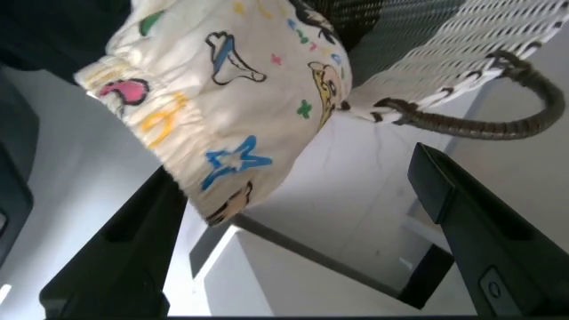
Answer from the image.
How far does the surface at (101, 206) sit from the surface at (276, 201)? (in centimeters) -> 37.8 centimeters.
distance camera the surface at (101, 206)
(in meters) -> 0.568 meters.
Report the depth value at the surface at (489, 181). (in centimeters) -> 77.8 centimeters.
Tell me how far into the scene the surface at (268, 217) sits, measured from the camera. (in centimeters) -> 72.3 centimeters.
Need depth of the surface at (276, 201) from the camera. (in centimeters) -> 72.0 centimeters.
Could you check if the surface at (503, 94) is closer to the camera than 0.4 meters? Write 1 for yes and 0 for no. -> 0
